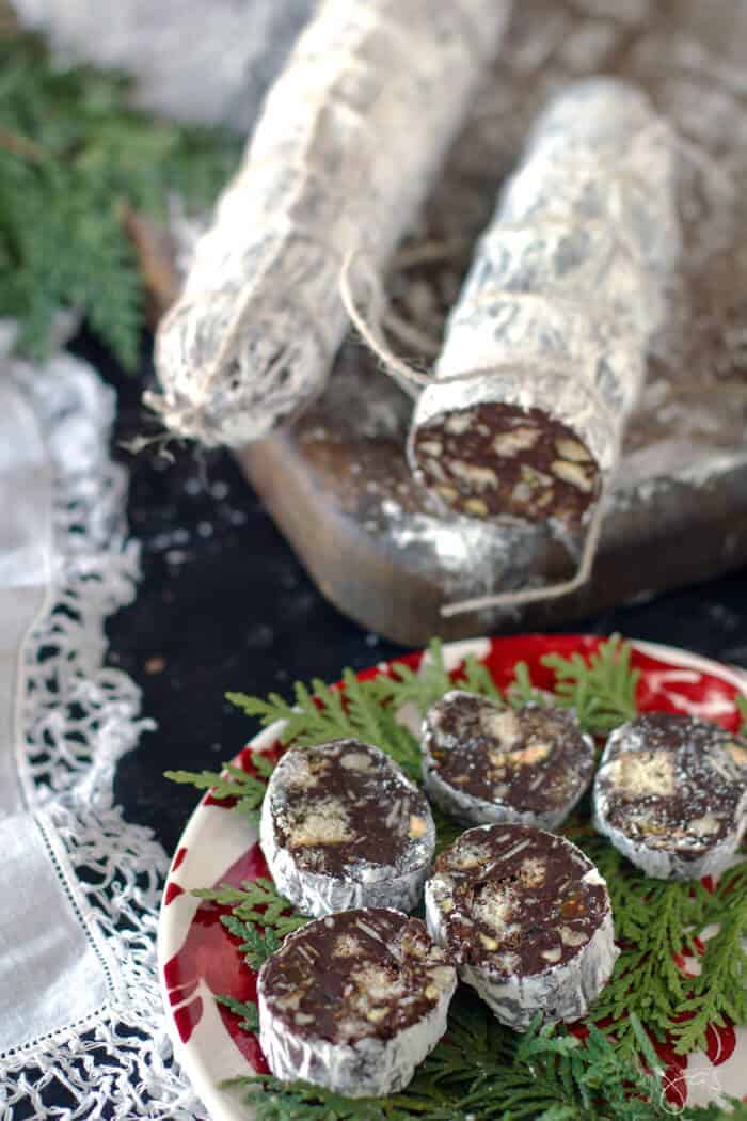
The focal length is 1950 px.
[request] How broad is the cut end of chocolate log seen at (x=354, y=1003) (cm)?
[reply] 4.6 cm.
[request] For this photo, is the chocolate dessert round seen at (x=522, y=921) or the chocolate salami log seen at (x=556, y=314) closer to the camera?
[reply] The chocolate dessert round.
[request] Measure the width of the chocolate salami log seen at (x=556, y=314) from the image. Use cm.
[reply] 5.3 cm.
